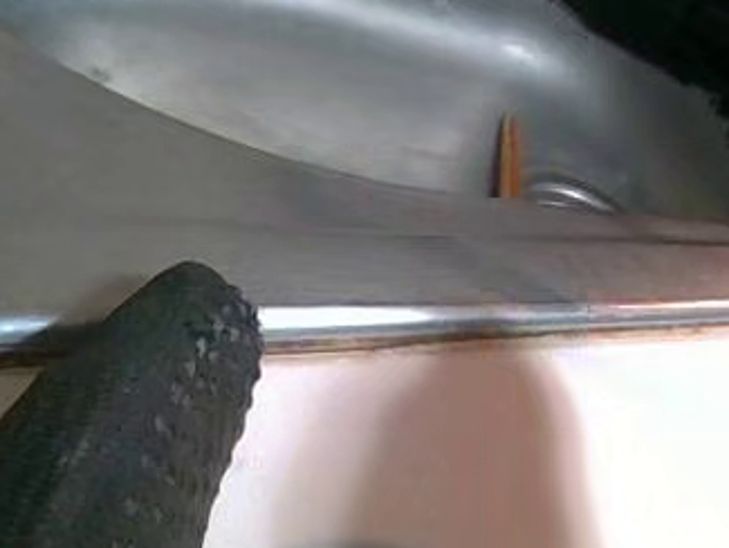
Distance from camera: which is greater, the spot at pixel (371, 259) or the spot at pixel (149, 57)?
The spot at pixel (149, 57)
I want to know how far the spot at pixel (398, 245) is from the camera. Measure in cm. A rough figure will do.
13 cm
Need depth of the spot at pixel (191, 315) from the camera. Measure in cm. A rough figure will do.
9 cm
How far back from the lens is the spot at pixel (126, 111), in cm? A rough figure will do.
13 cm
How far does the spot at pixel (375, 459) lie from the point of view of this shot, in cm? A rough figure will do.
11 cm
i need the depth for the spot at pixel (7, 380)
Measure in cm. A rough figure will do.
10 cm
